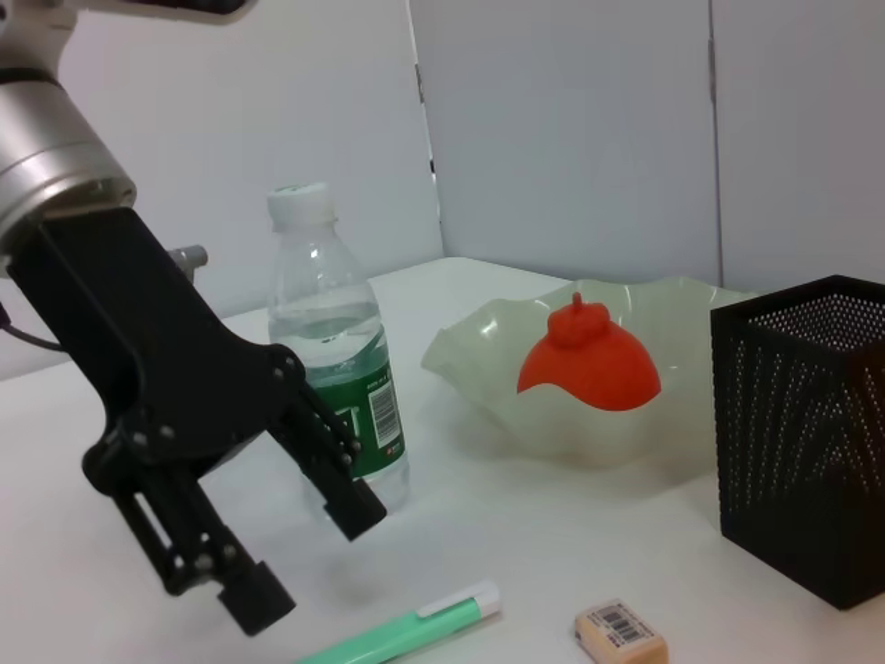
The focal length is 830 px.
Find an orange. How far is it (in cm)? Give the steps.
Location: (588, 363)
Endpoints: (539, 340), (655, 366)
Apparent size = √((655 - 539)² + (366 - 340)²) = 119 px
Real size ≈ 7.0 cm
Distance from the camera = focal length · real size / apparent size = 830 · 7.0 / 119 = 48.8 cm
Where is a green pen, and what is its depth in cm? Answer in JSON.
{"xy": [416, 630], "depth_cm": 34.4}
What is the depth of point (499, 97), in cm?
87.4
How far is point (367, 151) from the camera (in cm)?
96.2
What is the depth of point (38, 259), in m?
0.290
